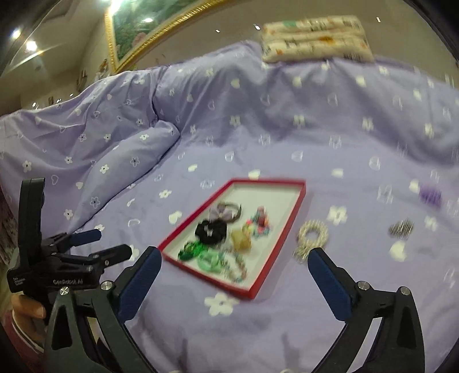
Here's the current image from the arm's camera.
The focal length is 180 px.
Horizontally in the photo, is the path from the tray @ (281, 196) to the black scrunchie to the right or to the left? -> left
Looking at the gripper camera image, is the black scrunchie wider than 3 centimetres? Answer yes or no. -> yes
